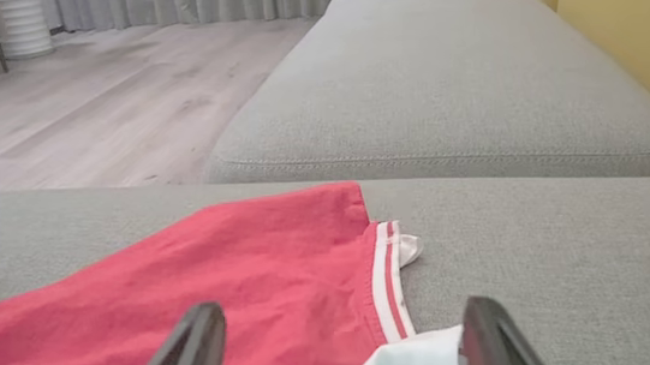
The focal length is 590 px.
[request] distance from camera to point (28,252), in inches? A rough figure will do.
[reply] approx. 15 in
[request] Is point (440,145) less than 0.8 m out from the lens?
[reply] yes
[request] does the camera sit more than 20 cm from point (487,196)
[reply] yes
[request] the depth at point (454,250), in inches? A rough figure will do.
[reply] approx. 14 in
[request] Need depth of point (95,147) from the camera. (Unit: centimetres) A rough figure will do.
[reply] approx. 181 cm
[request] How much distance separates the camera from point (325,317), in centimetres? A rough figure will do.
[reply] approx. 28 cm
